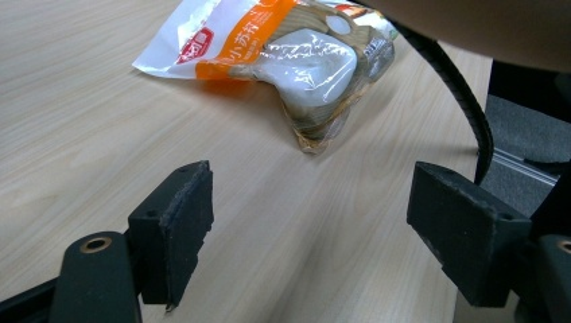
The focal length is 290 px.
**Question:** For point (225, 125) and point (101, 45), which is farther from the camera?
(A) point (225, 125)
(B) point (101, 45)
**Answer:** (B)

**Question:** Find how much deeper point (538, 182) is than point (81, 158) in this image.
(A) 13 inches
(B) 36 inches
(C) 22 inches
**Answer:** (B)

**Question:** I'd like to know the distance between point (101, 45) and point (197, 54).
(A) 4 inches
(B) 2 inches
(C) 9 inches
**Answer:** (A)

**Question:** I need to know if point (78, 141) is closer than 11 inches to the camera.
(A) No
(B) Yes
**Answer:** (B)

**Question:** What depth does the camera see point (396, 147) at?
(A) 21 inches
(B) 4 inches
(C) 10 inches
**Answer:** (C)

